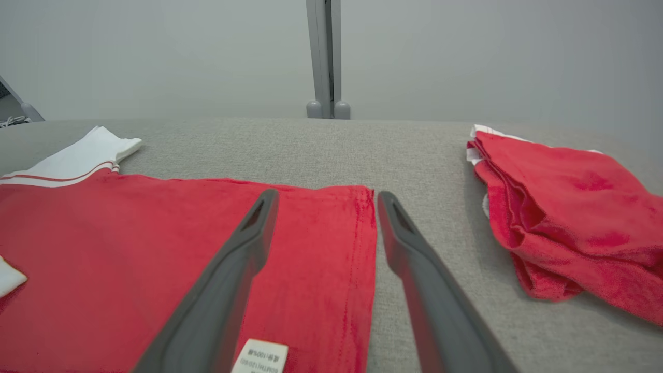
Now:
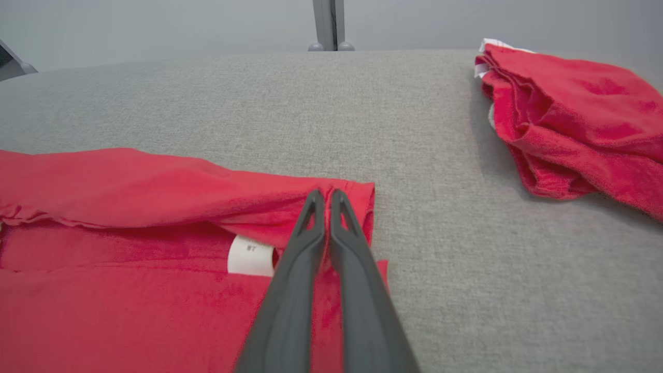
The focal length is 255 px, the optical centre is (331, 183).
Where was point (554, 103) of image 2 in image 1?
[546, 217]
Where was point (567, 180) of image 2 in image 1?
[562, 285]
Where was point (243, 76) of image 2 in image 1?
[246, 147]
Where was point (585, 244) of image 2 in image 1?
[582, 349]
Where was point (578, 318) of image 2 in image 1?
out of view
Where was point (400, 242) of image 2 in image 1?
[403, 350]
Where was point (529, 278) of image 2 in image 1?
out of view
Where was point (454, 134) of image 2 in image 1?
[451, 222]
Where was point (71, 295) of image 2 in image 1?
out of view
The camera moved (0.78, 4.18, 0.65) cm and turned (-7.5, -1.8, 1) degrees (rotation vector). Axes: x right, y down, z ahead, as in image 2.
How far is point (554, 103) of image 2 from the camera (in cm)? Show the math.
In image 1: (546, 217)
Lens distortion: too large to triangulate
Depth by eye ≈ 13.3 cm
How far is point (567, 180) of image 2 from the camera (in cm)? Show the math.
In image 1: (562, 285)
Lens distortion: too large to triangulate
Depth by eye ≈ 14.6 cm
